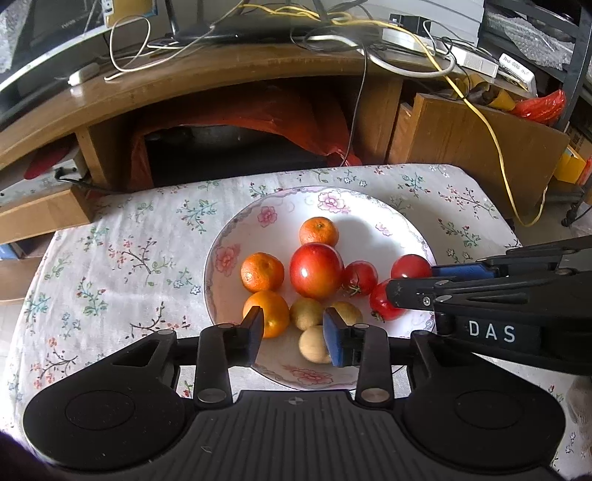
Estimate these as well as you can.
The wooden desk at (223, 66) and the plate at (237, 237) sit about 6.8 inches from each other.
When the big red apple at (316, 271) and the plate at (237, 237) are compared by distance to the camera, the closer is the big red apple.
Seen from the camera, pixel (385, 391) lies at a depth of 2.4 inches.
